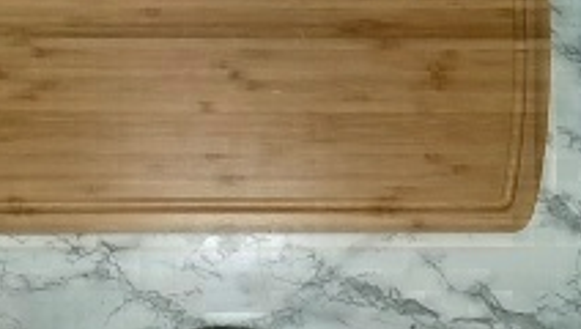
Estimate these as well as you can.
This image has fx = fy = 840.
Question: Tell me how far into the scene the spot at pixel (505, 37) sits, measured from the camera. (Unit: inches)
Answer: Approx. 23.7 inches

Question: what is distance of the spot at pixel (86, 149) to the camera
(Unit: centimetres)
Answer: Approx. 56.9 centimetres

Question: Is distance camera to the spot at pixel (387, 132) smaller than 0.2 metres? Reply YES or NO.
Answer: NO

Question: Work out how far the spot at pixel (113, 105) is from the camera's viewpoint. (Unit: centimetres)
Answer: Approx. 57.2 centimetres

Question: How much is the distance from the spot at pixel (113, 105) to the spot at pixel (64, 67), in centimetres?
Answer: Approx. 4.3 centimetres

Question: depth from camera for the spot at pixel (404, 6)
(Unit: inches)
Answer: Approx. 23.4 inches

